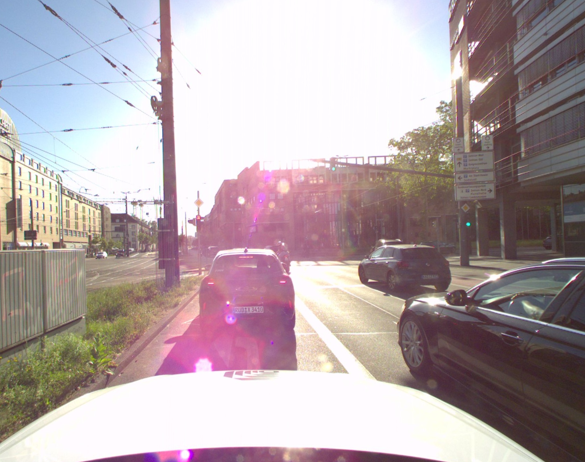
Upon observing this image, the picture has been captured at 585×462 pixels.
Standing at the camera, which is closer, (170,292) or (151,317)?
(151,317)

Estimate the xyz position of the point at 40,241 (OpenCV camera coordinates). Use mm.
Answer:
(-57094, 2372, 69013)

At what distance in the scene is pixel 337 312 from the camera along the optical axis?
25.2 feet

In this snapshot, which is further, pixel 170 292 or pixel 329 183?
pixel 329 183

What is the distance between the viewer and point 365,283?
13240 mm

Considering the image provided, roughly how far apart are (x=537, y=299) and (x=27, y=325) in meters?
5.22

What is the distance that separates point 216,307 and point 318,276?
10.8m

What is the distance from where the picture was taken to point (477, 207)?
30618 millimetres

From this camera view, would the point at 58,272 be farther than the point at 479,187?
No

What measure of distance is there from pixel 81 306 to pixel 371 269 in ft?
32.1

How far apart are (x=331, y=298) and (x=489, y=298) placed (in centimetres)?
653

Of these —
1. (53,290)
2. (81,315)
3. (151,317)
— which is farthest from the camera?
(151,317)

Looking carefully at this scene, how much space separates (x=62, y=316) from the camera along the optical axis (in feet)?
14.4

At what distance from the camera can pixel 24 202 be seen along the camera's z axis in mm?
62817

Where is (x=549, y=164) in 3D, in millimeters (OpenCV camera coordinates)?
(12435, -3179, 18758)

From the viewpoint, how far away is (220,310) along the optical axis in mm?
5378

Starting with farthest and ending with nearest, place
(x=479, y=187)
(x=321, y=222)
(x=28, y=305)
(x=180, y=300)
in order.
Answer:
(x=321, y=222), (x=479, y=187), (x=180, y=300), (x=28, y=305)

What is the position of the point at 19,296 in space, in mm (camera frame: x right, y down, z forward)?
(-3199, 755, 3516)

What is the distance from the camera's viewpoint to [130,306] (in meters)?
7.50

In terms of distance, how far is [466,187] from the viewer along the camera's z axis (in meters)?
22.2

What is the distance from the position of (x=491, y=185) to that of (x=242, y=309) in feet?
69.3

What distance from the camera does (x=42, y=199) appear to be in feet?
234

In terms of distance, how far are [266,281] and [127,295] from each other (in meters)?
6.34
